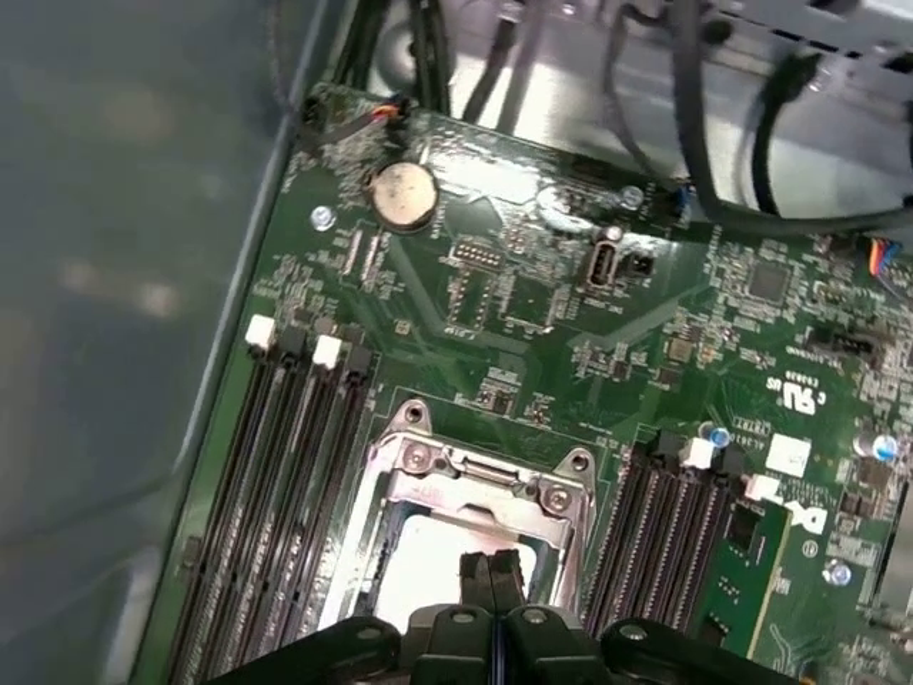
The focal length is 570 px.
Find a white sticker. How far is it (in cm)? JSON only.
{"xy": [788, 457], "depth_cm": 18.5}
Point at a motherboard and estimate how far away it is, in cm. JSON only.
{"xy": [500, 348], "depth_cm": 18.4}
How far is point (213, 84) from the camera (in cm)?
13.2
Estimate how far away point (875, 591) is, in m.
0.185
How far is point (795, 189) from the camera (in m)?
0.200
